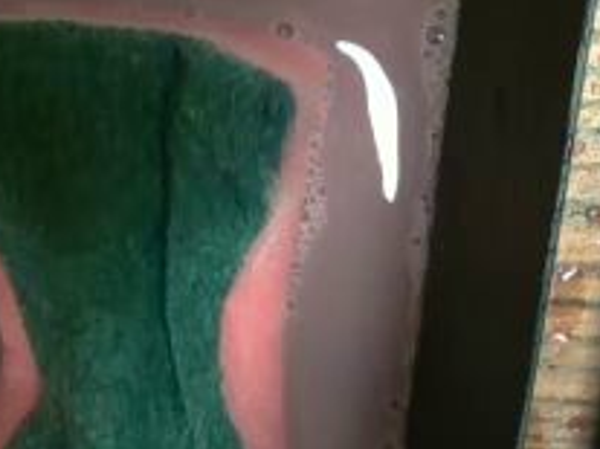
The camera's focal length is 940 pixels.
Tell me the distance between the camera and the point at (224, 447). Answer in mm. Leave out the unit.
126
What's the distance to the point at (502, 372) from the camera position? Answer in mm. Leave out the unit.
123
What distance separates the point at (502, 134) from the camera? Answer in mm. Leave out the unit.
125
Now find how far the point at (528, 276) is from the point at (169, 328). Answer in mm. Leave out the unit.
46
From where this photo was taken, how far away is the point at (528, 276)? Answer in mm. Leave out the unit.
116
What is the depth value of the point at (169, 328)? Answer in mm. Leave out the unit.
122
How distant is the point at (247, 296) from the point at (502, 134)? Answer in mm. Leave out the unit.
41
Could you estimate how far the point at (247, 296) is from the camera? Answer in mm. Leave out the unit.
130
